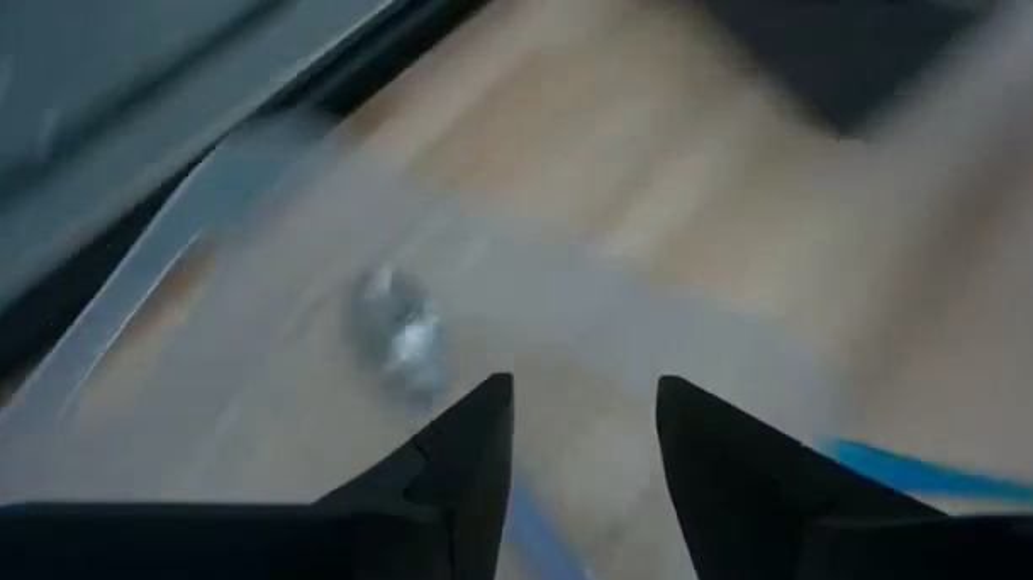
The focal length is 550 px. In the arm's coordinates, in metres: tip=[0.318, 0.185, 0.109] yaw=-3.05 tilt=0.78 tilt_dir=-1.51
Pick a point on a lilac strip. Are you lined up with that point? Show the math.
Lilac strip: pixel (550, 535)
Going straight down, the gripper lands at: (565, 478)
Offset right in the image ≈ -0.005 m
Offset up in the image ≈ -0.020 m
Image right, in the arm's axes = (cos(yaw), sin(yaw)) = (cos(-3.05), sin(-3.05)) = (-0.996, -0.091)
Image up, in the arm's axes = (-sin(yaw), cos(yaw)) = (0.091, -0.996)
Move = offset right × image right + offset up × image up = -0.005 × (-0.996, -0.091) + (-0.020) × (0.091, -0.996) = (0.003, 0.020) m
Target = tip + move = (0.318, 0.185) + (0.003, 0.020) = (0.321, 0.205) m
Distance to move = √(0.003² + 0.020²) = 0.02022 m
Lined up (within 0.02 m)? 0.02022 ≥ 0.02, so no
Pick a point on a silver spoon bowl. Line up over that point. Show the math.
Silver spoon bowl: pixel (397, 331)
Going straight down, the gripper lands at: (565, 478)
Offset right in the image ≈ -0.065 m
Offset up in the image ≈ 0.055 m
Image right, in the arm's axes = (cos(yaw), sin(yaw)) = (cos(-3.05), sin(-3.05)) = (-0.996, -0.091)
Image up, in the arm's axes = (-sin(yaw), cos(yaw)) = (0.091, -0.996)
Move = offset right × image right + offset up × image up = -0.065 × (-0.996, -0.091) + 0.055 × (0.091, -0.996) = (0.070, -0.049) m
Target = tip + move = (0.318, 0.185) + (0.070, -0.049) = (0.388, 0.136) m
Distance to move = √(0.070² + (-0.049)²) = 0.085 m
Lined up to begin with (within 0.02 m)? 0.085 ≥ 0.02, so no
